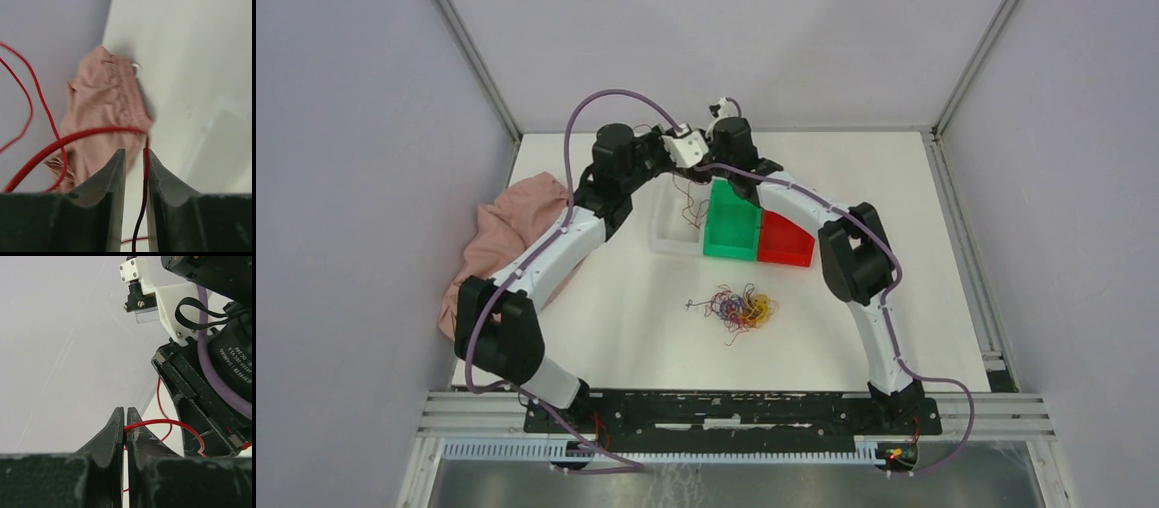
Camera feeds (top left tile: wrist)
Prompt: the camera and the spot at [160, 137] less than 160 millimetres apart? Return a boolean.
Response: False

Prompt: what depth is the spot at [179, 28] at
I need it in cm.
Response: Looks like 35.0 centimetres.

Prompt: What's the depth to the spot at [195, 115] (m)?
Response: It's roughly 0.312 metres from the lens.

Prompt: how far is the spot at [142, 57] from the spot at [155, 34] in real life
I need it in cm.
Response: The distance is about 4.8 centimetres.

